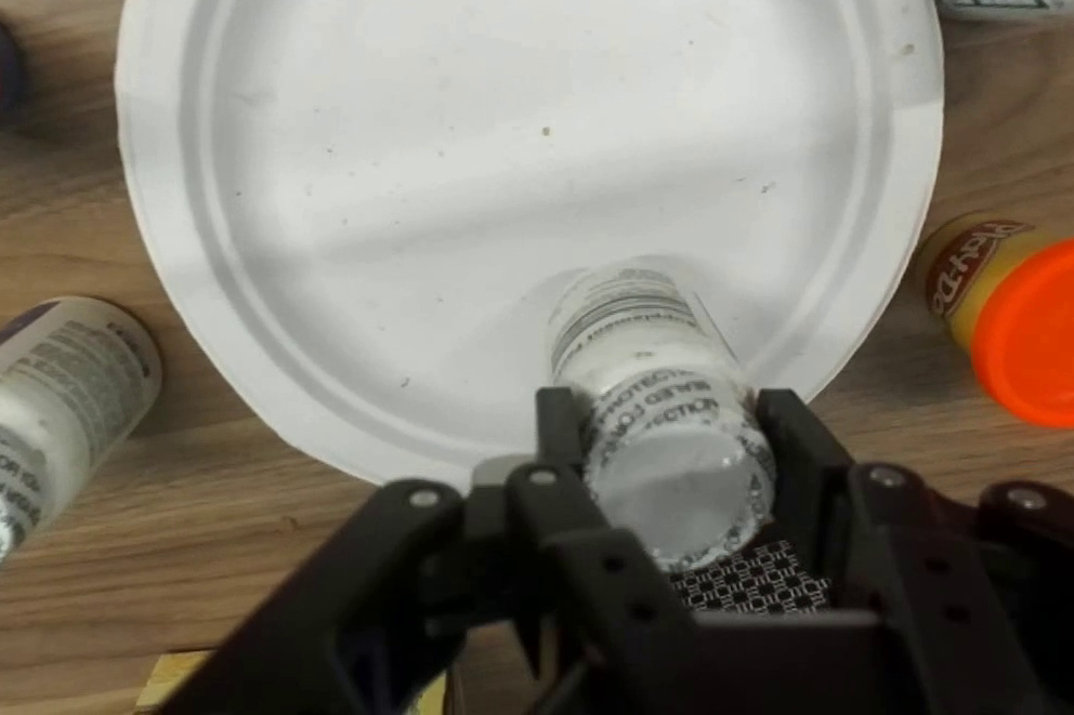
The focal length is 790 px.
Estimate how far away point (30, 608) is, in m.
0.293
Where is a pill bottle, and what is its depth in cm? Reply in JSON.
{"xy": [681, 464], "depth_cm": 15.6}
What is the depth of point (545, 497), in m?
0.120
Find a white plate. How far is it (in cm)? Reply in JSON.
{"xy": [446, 118], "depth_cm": 22.6}
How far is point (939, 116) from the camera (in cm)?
21.2
